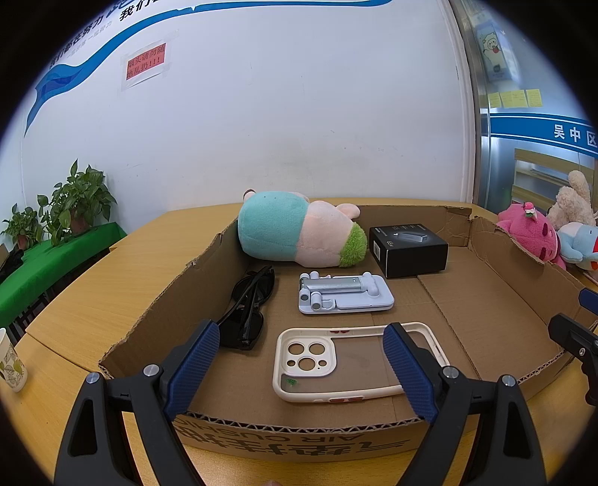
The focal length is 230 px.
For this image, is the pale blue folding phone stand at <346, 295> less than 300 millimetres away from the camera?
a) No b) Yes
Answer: b
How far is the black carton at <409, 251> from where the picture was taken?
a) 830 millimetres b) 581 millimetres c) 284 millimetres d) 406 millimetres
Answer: c
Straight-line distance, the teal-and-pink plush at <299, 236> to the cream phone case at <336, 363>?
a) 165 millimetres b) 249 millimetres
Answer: a
